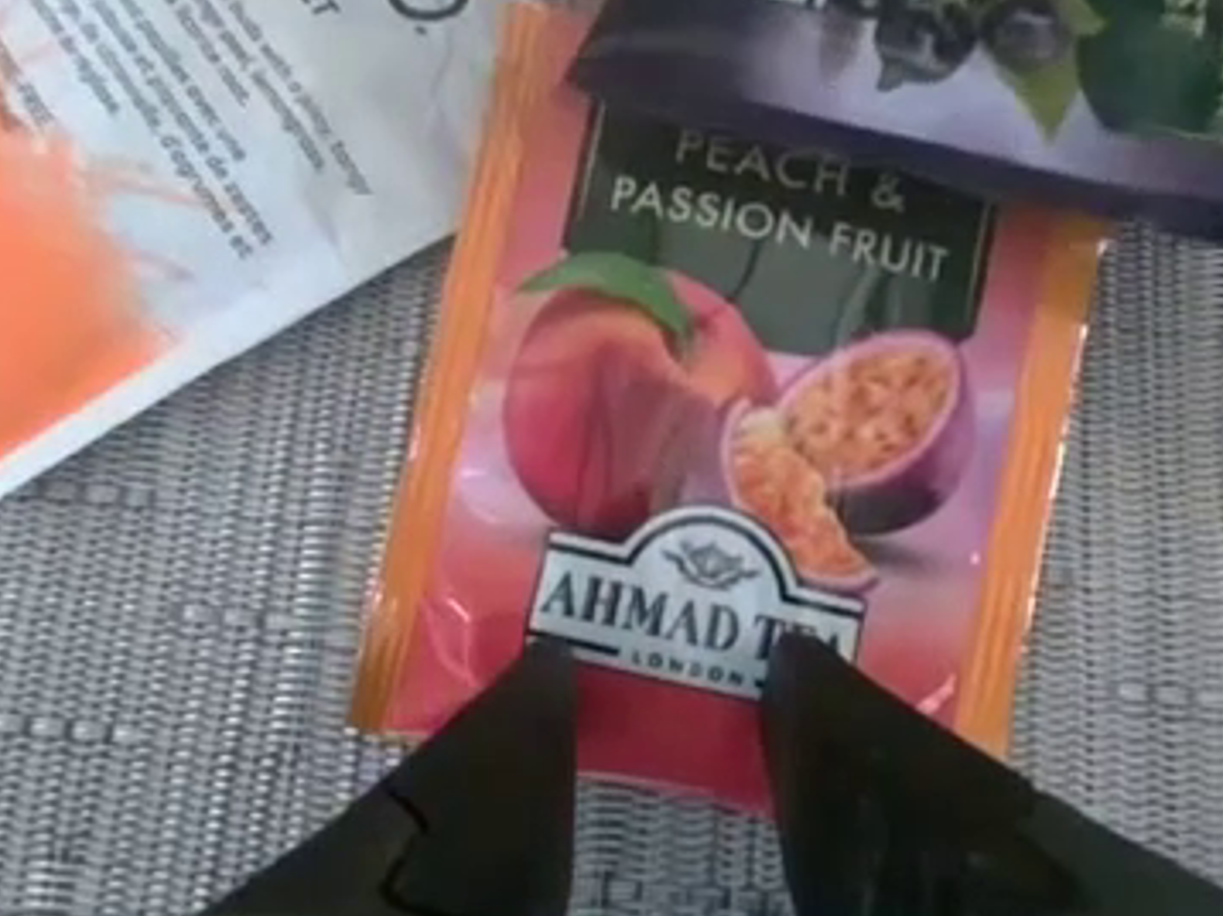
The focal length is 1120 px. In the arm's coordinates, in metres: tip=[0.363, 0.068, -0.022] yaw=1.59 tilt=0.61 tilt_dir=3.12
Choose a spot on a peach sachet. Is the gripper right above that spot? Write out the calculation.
Peach sachet: pixel (732, 435)
Spot straight below the gripper: (683, 725)
Error right in the image ≈ 0.003 m
Error up in the image ≈ 0.025 m
Image right, in the arm's axes = (cos(yaw), sin(yaw)) = (cos(1.59), sin(1.59)) = (-0.019, 1.000)
Image up, in the arm's axes = (-sin(yaw), cos(yaw)) = (-1.000, -0.019)
Move = error right × image right + error up × image up = 0.003 × (-0.019, 1.000) + 0.025 × (-1.000, -0.019) = (-0.025, 0.003) m
Goal = tip + move = (0.363, 0.068) + (-0.025, 0.003) = (0.338, 0.071) m
Length of the move = √((-0.025)² + 0.003²) = 0.025 m
Lined up (within 0.02 m)? 0.025 ≥ 0.02, so no
